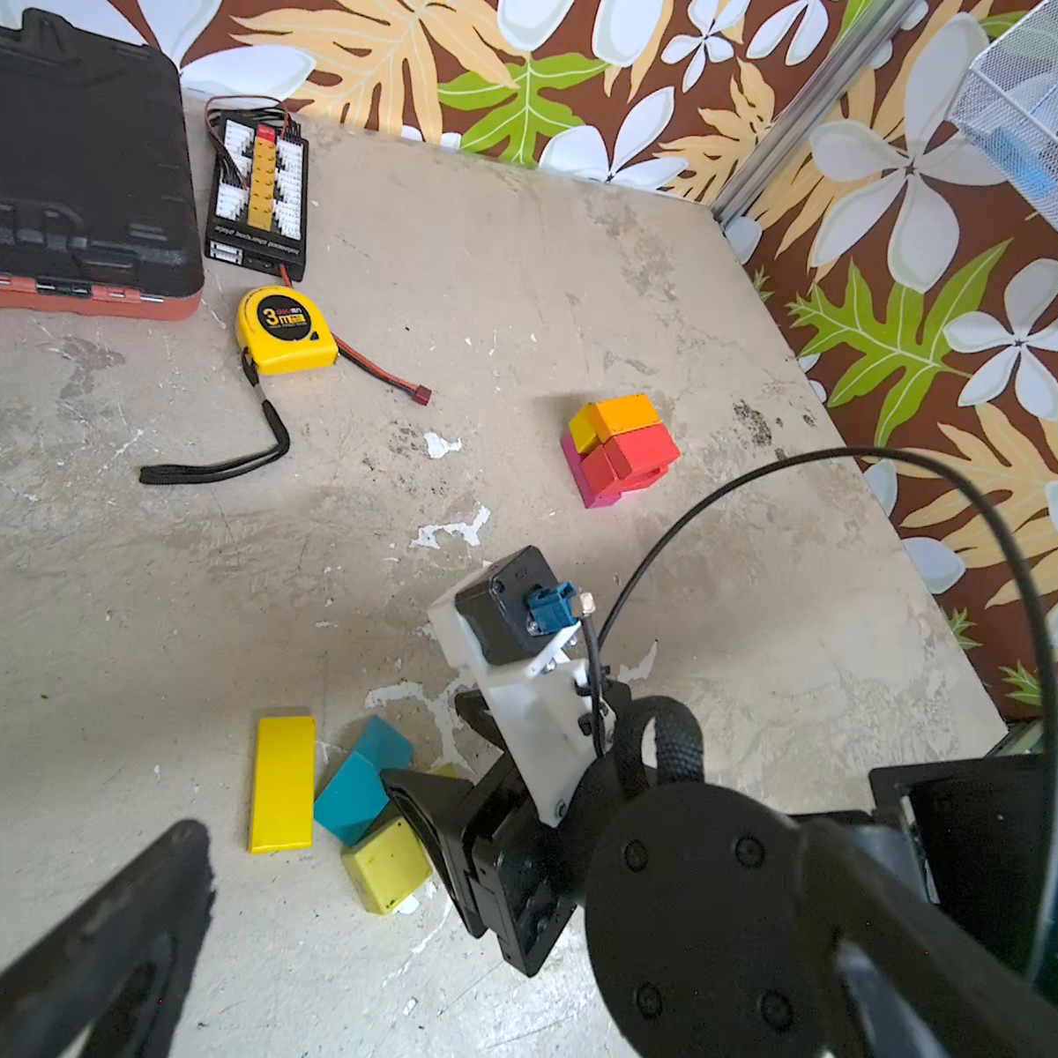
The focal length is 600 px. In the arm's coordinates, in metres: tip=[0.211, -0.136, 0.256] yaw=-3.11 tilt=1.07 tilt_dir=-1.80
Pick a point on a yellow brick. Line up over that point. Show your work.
Yellow brick: at (280, 828)
Going straight down, the gripper lands at: (272, 897)
Error right in the picture ~ -0.004 m
Error up in the picture ~ 0.027 m
Picture right, in the arm's axes = (cos(yaw), sin(yaw)) = (cos(-3.11), sin(-3.11)) = (-1.000, -0.032)
Picture up, in the arm's axes = (-sin(yaw), cos(yaw)) = (0.032, -1.000)
Move = error right * picture right + error up * picture up = -0.004 * (-1.000, -0.032) + 0.027 * (0.032, -1.000) = (0.005, -0.027) m
Target = tip + move = (0.211, -0.136) + (0.005, -0.027) = (0.216, -0.163) m
Length of the move = sqrt(0.005**2 + (-0.027)**2) = 0.027 m
Lined up before moving (within 0.02 m)? 0.027 >= 0.02, so no
